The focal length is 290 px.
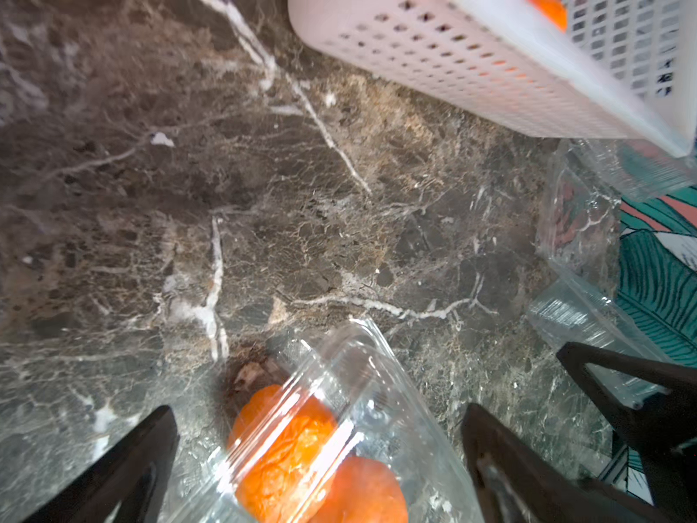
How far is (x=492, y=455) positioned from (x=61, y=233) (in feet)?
0.56

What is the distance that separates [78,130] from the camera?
0.11 meters

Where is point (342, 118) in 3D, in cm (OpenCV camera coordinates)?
(-0.5, -8.6, 18.6)

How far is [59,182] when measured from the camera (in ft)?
0.35

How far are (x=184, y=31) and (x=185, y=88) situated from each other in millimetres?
25

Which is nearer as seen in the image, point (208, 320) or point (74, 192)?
point (74, 192)

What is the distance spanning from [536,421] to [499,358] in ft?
0.42

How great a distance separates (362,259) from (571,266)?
1.135 feet

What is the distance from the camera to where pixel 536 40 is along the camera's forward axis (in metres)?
0.10

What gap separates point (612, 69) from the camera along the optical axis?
0.28 m

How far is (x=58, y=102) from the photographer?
0.10 meters

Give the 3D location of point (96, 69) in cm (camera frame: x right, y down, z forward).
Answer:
(-10.6, -7.6, 11.0)

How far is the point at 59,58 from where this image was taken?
10.3 cm

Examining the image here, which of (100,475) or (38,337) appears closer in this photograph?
(100,475)

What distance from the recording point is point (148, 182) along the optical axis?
0.12 m

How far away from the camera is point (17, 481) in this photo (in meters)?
0.11

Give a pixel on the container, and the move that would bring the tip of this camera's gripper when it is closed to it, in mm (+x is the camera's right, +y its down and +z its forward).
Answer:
(362,357), offset (19, 15, 115)

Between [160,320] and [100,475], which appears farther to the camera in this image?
[160,320]
